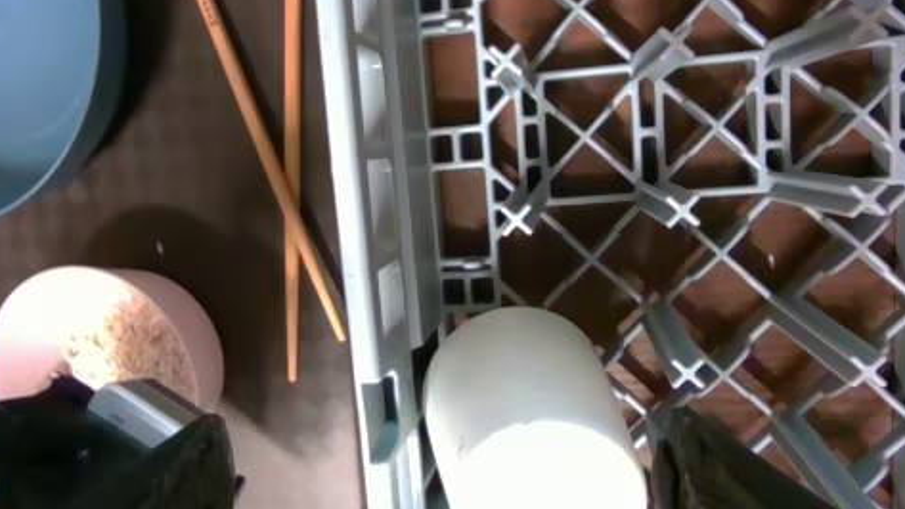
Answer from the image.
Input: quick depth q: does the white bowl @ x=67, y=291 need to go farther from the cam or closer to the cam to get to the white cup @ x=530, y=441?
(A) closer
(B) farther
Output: (A)
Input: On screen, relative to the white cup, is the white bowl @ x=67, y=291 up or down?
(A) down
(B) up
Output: (B)
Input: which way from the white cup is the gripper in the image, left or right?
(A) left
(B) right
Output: (A)
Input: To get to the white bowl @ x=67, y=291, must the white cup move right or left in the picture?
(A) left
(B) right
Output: (A)
